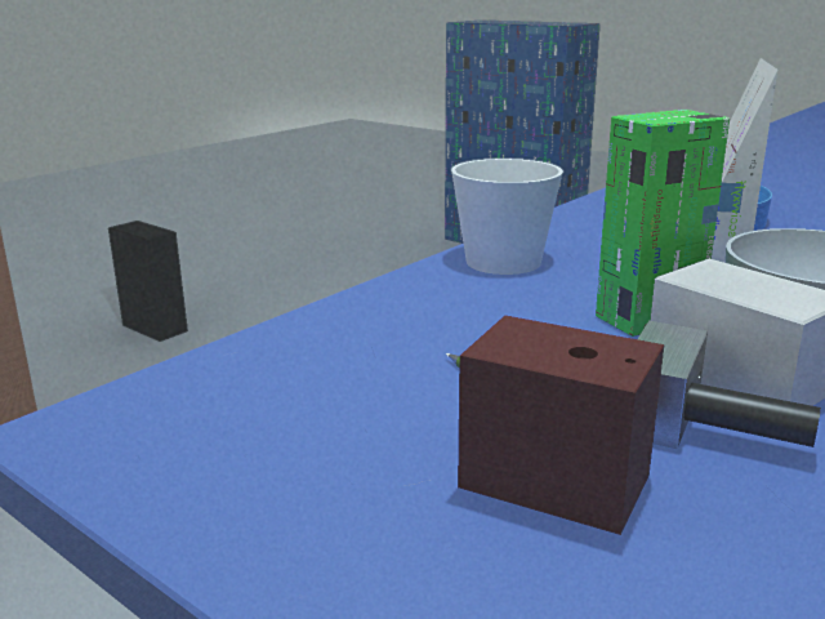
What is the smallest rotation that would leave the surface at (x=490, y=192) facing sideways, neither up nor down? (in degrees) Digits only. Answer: 10
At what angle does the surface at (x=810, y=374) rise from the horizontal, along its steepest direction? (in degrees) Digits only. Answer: 90
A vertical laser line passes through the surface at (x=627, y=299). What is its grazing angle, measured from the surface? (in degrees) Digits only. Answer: 0
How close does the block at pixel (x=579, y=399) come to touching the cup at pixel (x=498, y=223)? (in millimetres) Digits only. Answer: 240
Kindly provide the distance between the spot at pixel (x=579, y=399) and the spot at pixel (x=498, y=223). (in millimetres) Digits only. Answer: 317
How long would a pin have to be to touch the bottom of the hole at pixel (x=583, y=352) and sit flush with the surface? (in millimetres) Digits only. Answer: 5
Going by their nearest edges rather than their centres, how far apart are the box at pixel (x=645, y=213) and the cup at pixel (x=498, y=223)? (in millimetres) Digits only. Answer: 87
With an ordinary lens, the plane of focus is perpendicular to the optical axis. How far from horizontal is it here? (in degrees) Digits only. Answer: 68
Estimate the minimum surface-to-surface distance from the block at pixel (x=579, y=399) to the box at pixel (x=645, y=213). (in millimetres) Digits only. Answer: 158
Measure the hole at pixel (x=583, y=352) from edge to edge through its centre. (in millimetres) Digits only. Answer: 13
